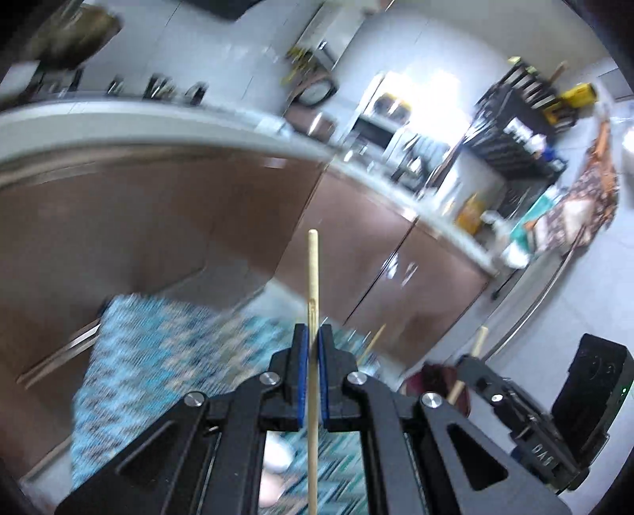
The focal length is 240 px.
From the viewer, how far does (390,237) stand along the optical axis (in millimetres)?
1001

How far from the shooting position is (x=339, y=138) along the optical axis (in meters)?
1.410

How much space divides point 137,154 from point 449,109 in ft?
5.518

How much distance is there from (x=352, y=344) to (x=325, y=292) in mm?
639

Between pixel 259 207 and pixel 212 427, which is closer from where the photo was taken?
pixel 212 427

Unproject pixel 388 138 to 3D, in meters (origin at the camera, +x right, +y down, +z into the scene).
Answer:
(0.460, -0.789, 1.296)

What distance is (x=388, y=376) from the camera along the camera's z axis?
3.618ft

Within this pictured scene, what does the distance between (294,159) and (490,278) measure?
0.953 meters

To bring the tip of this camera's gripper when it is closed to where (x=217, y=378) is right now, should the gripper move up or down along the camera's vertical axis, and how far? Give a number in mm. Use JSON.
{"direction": "down", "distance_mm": 151}

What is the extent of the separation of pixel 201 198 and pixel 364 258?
781 mm

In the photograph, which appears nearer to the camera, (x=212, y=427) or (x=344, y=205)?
(x=212, y=427)

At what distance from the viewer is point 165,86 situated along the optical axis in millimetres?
446

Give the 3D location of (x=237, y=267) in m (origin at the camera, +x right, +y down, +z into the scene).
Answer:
(-0.268, 0.003, 0.821)

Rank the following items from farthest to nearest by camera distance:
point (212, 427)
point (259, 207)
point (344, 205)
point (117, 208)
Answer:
point (344, 205)
point (259, 207)
point (117, 208)
point (212, 427)

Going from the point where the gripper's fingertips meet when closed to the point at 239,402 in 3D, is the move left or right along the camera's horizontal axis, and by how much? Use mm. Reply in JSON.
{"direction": "left", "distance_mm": 23}

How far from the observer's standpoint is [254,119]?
27.44 inches

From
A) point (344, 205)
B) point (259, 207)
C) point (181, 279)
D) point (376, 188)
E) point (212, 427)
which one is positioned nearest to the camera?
point (212, 427)

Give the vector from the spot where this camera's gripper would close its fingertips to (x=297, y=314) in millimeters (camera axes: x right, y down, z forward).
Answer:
(-89, 219, 1159)

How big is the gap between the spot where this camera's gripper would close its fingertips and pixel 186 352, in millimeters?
336

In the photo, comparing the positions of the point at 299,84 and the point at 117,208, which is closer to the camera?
the point at 117,208

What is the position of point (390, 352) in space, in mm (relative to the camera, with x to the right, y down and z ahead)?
(404, 451, 1188)

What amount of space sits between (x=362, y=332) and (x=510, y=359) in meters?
0.748

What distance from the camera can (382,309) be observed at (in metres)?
1.125

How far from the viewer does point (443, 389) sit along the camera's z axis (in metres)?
0.722

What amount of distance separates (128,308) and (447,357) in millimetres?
1146

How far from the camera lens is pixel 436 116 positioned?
1.208 meters

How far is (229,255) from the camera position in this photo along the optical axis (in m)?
0.720
